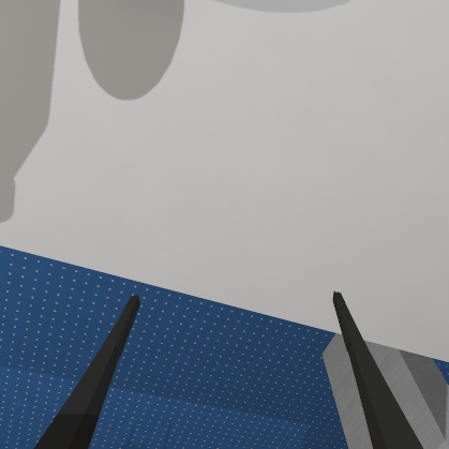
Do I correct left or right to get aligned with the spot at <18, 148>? Left.
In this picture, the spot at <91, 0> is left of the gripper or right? Hmm, left.
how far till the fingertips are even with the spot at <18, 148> 146 mm more.
